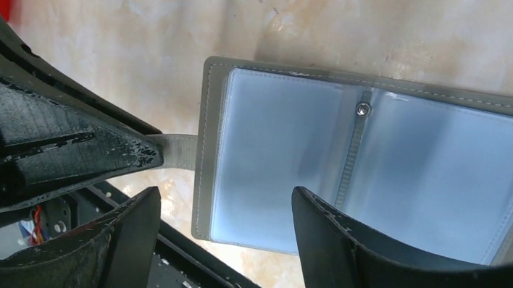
Lateral offset, tool tip to the card holder located at (422, 165)?
A. 3.5 inches right
B. 3.5 inches left
A
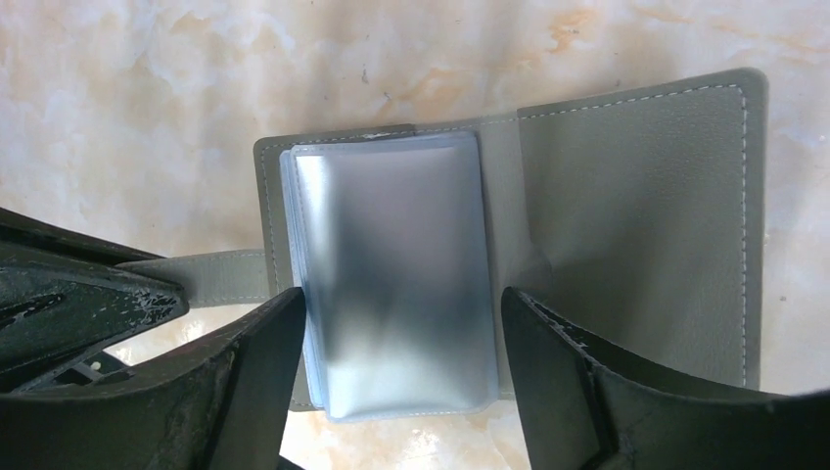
Lateral offset, tool tip to the grey card holder located at (623, 171)?
A. 2.5 inches right
B. 2.5 inches left
A
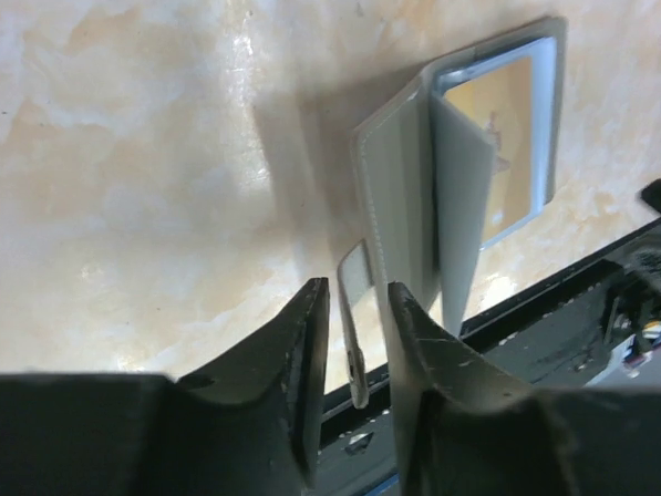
Lateral offset, tool tip to the card holder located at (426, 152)?
A. 1.1 inches left
B. 1.1 inches right
B
